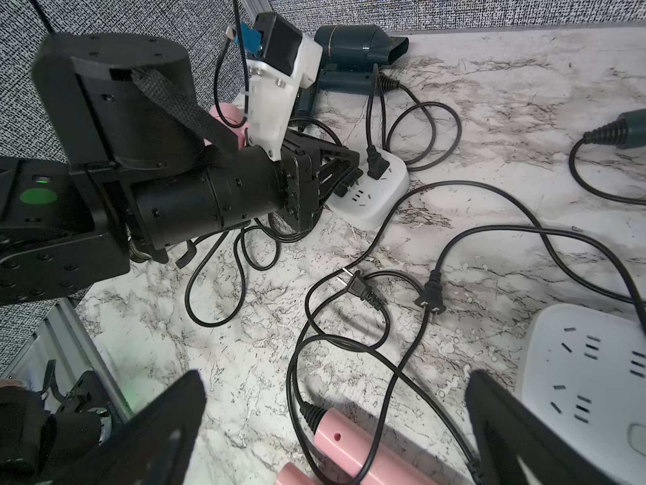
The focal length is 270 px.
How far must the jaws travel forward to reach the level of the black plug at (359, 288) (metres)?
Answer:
0.19
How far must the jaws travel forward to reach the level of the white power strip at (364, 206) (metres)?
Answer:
0.26
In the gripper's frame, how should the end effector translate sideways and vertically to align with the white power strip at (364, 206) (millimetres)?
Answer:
32 right; 34 down
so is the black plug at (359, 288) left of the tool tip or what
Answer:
No
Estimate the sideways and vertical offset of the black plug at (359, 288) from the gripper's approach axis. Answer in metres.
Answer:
0.02 right; 0.10 down
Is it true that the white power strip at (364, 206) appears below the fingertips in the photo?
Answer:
No
